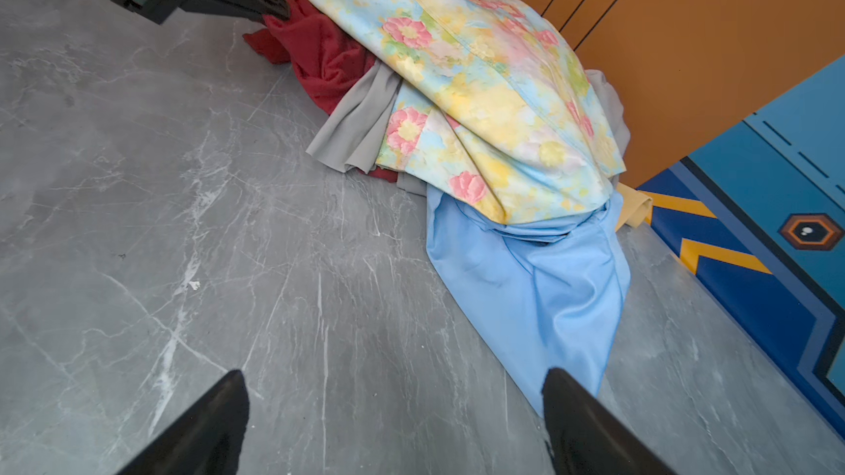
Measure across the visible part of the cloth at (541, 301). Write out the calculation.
Physical span ≈ 14.7 cm
Endpoints: (454, 297), (621, 305)
Span in the image = √((621 − 454)² + (305 − 297)²) = 167 px
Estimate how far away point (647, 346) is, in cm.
35.7
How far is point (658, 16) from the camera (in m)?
0.412
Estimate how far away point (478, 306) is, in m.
0.300
